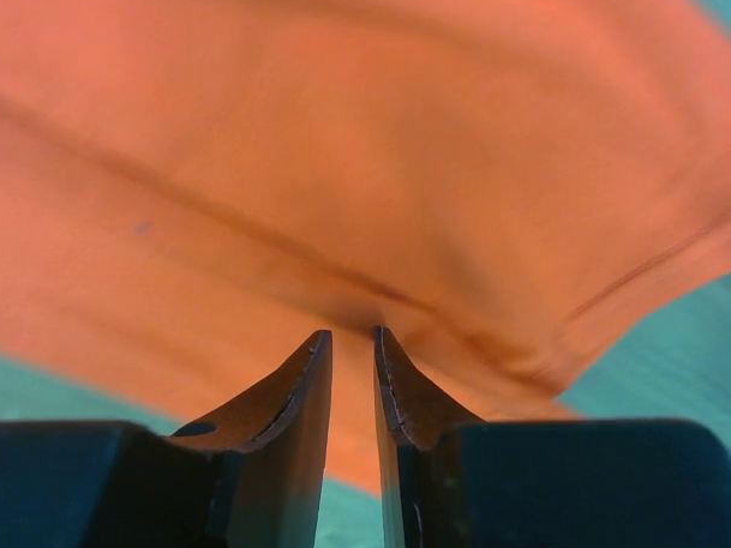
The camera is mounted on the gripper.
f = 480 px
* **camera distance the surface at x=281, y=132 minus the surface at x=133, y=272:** -2.3 cm
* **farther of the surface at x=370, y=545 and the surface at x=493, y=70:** The surface at x=370, y=545
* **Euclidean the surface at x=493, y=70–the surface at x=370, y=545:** 22.9 cm
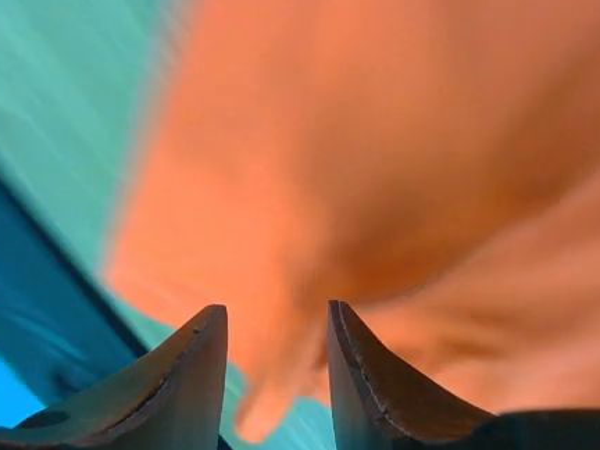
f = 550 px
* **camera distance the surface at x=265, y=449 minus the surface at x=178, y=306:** 6.6 cm
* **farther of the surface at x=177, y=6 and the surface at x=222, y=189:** The surface at x=222, y=189
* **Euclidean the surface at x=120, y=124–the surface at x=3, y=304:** 18.0 cm
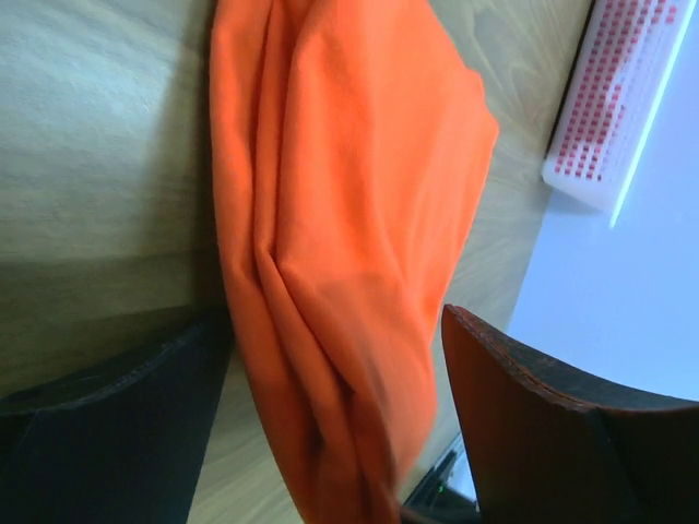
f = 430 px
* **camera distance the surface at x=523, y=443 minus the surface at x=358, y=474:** -4.8 cm
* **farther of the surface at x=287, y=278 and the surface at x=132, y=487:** The surface at x=287, y=278
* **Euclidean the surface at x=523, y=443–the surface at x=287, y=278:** 7.4 cm
